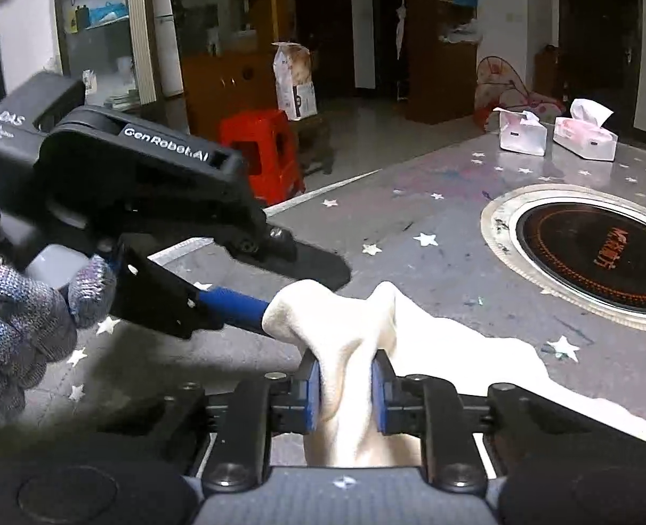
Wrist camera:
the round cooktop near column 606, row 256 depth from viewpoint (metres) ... 0.346
